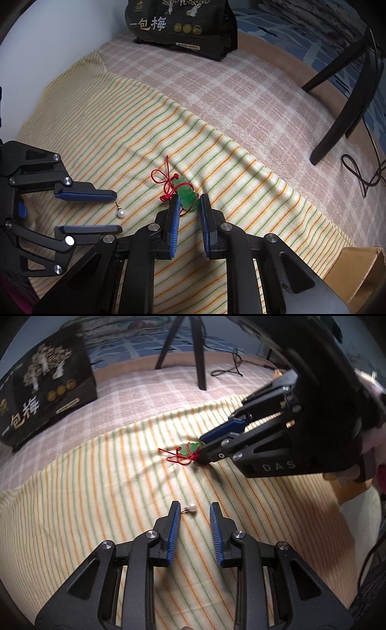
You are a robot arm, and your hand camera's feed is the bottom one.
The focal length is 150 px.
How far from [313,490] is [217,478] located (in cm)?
14.1

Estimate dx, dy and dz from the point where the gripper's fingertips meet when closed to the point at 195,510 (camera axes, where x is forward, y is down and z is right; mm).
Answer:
(-5, 2, 2)

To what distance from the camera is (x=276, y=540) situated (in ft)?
0.387

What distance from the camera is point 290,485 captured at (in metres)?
0.151

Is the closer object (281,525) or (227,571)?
(227,571)

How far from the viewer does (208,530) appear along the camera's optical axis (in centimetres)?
11.9

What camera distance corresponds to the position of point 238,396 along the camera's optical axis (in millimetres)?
220

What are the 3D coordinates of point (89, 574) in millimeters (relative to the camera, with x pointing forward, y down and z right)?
(44, 50, -50)

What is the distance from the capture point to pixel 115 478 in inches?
5.14

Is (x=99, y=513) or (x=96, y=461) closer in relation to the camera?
(x=99, y=513)

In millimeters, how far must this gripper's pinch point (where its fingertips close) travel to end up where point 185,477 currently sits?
29

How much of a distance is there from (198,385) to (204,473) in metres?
0.178

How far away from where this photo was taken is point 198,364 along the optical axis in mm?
213

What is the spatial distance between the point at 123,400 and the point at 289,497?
26.2 cm

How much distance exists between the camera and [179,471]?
143 mm

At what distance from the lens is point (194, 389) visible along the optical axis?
0.226 meters

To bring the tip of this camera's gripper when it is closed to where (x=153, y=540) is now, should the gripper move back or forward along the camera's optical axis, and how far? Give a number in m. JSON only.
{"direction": "back", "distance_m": 0.058}

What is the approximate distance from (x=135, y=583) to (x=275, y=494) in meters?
0.152

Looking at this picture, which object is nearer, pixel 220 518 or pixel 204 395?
pixel 220 518

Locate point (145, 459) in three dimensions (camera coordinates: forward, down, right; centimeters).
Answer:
(14.5, -0.9, -4.8)

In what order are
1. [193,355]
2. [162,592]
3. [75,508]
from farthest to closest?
[193,355], [75,508], [162,592]

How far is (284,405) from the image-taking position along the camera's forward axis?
10.9 centimetres

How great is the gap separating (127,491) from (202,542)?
0.263 feet

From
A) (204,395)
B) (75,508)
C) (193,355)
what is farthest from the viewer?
(193,355)

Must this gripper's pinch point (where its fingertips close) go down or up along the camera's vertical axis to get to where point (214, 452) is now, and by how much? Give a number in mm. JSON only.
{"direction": "up", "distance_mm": 49}

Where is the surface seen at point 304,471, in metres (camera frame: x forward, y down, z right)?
(0.061, 0.001, 0.057)

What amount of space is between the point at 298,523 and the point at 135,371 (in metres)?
0.376
